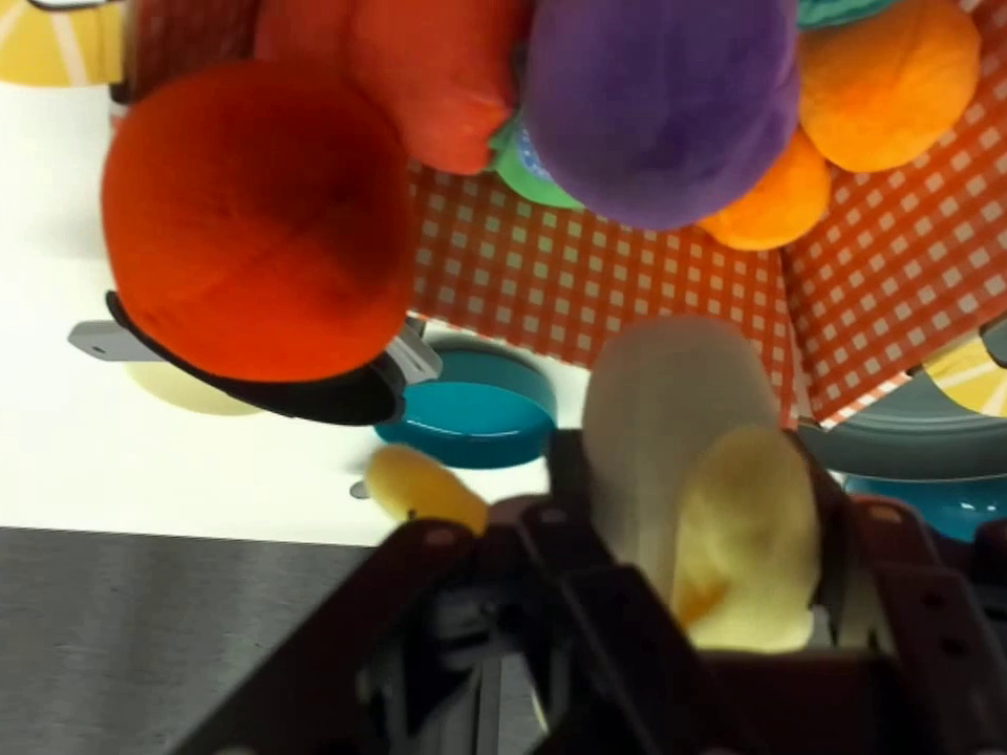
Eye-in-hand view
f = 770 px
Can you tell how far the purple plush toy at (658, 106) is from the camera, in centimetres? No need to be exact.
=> 18cm.
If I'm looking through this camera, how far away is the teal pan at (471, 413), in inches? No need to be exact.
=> 20in.
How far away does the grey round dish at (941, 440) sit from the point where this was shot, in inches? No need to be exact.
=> 19in.
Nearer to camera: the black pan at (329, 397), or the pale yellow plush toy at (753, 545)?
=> The pale yellow plush toy.
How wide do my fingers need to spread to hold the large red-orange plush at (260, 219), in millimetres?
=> 75mm.
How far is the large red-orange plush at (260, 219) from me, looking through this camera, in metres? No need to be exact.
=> 0.18m.
